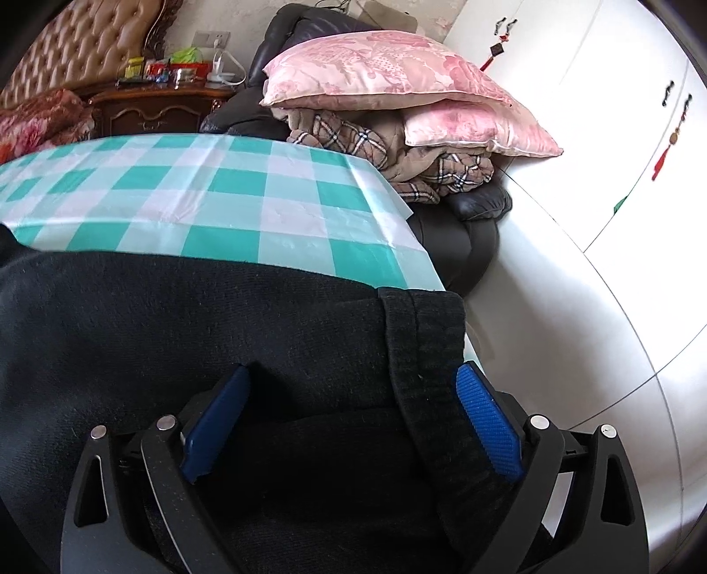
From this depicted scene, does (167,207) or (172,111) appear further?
(172,111)

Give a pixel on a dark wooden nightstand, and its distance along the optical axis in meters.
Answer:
[159,106], 0.568 meters

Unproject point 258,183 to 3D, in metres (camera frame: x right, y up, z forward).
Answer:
(-0.099, 0.111, 0.250)

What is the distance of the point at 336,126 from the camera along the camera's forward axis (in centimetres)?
50.3

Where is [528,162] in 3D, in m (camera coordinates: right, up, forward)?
(0.563, 0.425, 0.681)

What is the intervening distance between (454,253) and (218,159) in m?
0.632

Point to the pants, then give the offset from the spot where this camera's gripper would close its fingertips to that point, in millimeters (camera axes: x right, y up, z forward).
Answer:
(176, 318), offset (-85, 24, -21)

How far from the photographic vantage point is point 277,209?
22.9 centimetres

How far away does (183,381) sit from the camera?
0.099 meters

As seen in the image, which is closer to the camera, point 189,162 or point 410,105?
point 189,162

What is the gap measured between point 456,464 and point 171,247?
21.5 cm

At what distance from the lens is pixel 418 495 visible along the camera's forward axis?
92 millimetres

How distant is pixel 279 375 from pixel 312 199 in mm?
195

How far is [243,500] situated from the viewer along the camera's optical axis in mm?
81

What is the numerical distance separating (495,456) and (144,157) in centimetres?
40.2

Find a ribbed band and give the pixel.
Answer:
(420,335)

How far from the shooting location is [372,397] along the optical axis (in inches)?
4.79

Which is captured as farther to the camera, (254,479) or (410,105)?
(410,105)

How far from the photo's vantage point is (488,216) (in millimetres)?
735

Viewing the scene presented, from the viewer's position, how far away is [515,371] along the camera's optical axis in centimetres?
74.9
